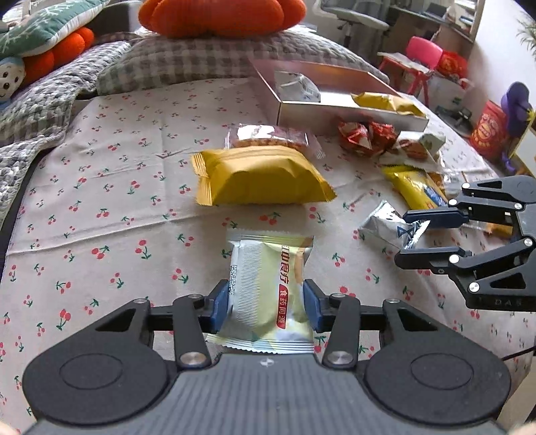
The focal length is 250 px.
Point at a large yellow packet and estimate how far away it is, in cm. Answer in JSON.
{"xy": [261, 179], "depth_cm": 19.4}
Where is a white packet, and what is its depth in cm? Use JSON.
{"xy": [296, 87], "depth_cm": 28.0}
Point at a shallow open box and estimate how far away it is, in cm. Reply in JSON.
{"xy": [335, 112], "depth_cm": 27.1}
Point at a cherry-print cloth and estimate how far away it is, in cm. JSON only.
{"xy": [117, 201], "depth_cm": 21.1}
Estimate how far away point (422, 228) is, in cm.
17.2
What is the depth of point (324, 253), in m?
0.197
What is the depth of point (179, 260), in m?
0.182
